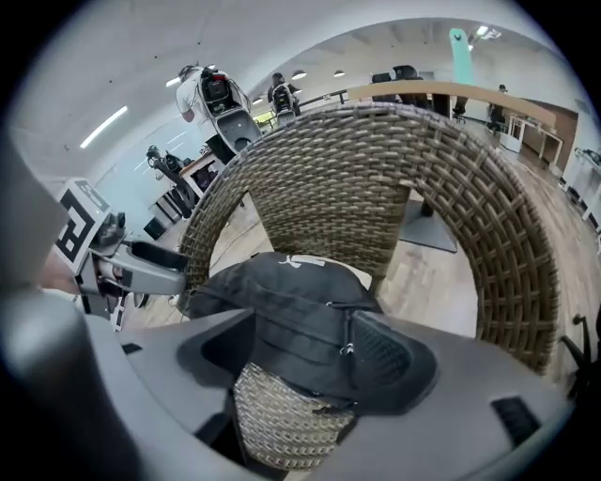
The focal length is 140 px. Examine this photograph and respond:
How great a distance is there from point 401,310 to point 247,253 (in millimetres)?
1136

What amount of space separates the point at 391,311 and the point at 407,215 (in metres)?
0.649

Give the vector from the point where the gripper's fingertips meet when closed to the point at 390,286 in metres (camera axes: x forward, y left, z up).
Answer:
(0.540, -0.462, -0.174)

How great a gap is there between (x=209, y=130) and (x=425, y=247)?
1.776 m

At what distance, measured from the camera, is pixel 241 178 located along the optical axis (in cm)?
25.8

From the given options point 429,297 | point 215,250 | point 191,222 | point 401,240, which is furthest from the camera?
point 215,250

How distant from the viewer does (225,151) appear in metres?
1.033

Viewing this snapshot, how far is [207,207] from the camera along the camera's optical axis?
0.875 feet

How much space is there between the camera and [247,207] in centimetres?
176.8

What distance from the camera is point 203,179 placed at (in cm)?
137.8

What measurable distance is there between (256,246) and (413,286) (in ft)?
3.700

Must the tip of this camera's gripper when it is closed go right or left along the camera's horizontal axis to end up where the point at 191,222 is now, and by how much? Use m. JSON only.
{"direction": "left", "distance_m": 0.237}

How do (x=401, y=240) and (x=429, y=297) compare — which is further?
(x=401, y=240)

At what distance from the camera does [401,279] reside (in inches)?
25.14

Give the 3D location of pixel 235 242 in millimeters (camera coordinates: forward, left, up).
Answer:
(1318, 659, -7)

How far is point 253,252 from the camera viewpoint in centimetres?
114.3

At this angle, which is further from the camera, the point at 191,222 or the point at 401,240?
the point at 401,240

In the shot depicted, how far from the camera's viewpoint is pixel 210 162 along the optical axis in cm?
122.7

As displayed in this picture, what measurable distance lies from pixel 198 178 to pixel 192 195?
0.228 metres

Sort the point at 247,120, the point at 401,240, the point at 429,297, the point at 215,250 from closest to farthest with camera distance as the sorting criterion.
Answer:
the point at 429,297 → the point at 401,240 → the point at 247,120 → the point at 215,250

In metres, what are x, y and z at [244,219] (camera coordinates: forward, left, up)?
(1.567, 0.668, 0.265)

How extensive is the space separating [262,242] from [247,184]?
951mm

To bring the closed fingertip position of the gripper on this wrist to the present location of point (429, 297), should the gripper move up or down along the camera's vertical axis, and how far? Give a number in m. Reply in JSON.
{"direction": "down", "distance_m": 0.213}

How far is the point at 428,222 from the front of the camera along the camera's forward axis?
733 millimetres

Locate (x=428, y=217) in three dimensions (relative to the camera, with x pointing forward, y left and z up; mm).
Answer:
(748, -839, 164)

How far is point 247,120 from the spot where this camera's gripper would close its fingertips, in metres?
1.441
